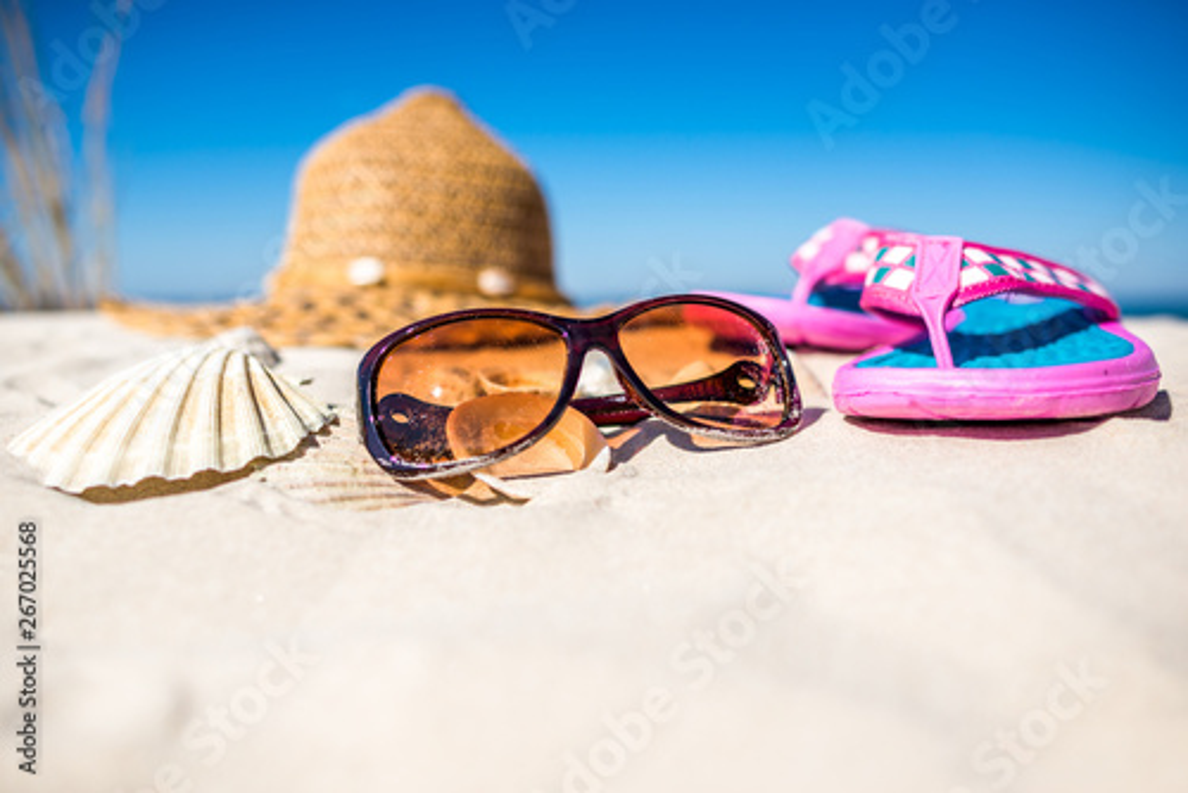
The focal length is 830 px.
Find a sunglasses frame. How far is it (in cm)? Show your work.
Location: (571, 376)
Edges: (357, 404), (790, 362)
Span in pixels = √((790 - 357)² + (404 - 362)²) = 435 px
Real span ≈ 14.1 cm
Depth = focal length · real span / span in pixels = 830 · 14.1 / 435 = 26.9 cm
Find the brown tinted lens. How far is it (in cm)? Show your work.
Location: (466, 388)
Edges: (378, 423), (566, 352)
Span in pixels = √((566 - 378)² + (423 - 352)²) = 201 px
Real span ≈ 6.5 cm
Depth = focal length · real span / span in pixels = 830 · 6.5 / 201 = 26.8 cm
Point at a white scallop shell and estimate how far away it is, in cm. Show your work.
Location: (172, 419)
Edges: (13, 452), (324, 407)
Span in pixels = √((324 - 13)² + (452 - 407)²) = 314 px
Real span ≈ 9.2 cm
Depth = focal length · real span / span in pixels = 830 · 9.2 / 314 = 24.3 cm
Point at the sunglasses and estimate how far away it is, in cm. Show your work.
Location: (540, 381)
Edges: (359, 400), (787, 362)
Span in pixels = √((787 - 359)² + (400 - 362)²) = 430 px
Real span ≈ 14.2 cm
Depth = focal length · real span / span in pixels = 830 · 14.2 / 430 = 27.4 cm
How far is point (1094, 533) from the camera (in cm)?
18.3
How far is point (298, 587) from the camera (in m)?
0.185
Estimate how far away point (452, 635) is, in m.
0.172
